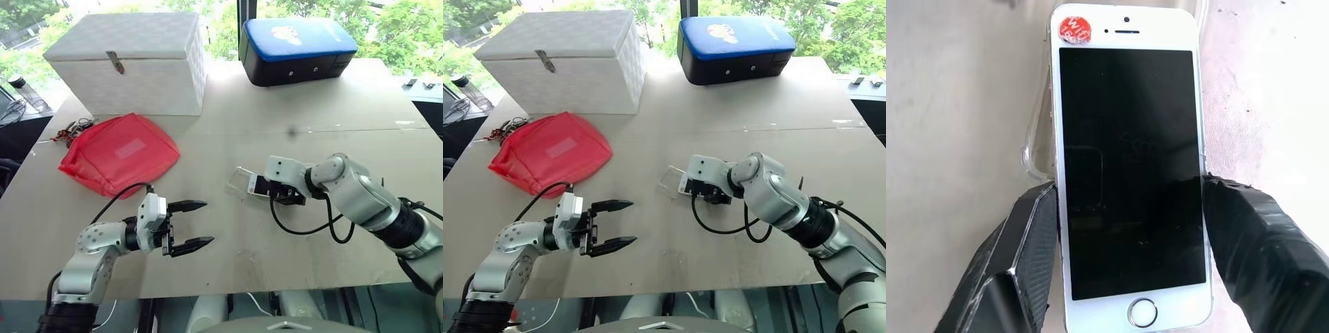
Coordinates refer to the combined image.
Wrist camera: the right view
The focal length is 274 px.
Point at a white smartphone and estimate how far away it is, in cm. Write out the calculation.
Position in the image: (1127, 139)
Endpoints: (1055, 171), (1203, 163)
Apparent span = √((1203 − 1055)² + (171 − 163)²) = 148 px
Actual span ≈ 5.3 cm
Depth = focal length × actual span / apparent span = 274 × 5.3 / 148 = 9.8 cm
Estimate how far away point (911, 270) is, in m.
0.094
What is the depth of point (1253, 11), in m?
0.124
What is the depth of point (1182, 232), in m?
0.097
